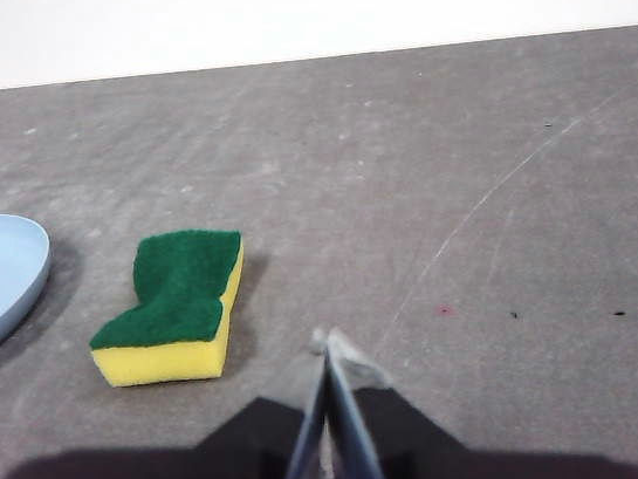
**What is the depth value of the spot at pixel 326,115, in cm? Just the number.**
57.6

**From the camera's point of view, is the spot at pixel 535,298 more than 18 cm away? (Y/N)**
Y.

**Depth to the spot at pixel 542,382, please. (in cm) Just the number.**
25.0

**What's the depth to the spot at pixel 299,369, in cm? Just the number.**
10.8

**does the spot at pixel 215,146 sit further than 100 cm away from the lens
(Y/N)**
N.

